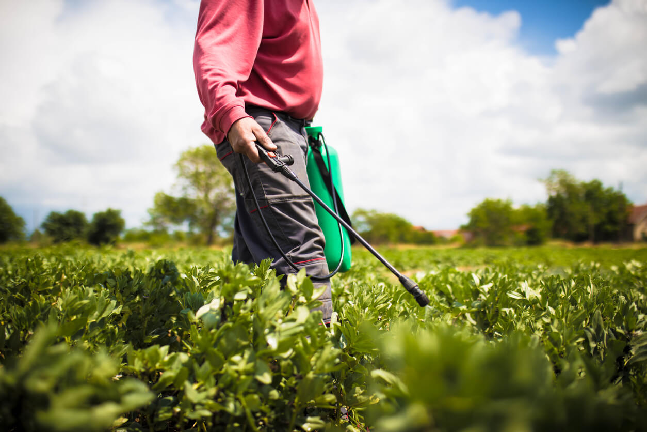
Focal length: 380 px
Which is closer: the green sprayer tank at <327, 199>, the gray work trousers at <277, 205>?
A: the green sprayer tank
B: the gray work trousers
B
Camera-to-black spray wand at <288, 173> range?
A: 0.31 meters
B: 1.16 meters
C: 2.25 meters
D: 0.59 meters
B
what is the distance from camera to the surface at <265, 97> minus the distance to the surface at <434, 367>
A: 0.79 meters
B: 2.01 meters
C: 1.26 meters
D: 0.49 meters
A
Distance between the black spray wand at <288, 173> and the gray work trousers at <277, 205> please
A: 0.11 meters
B: 0.18 meters
A
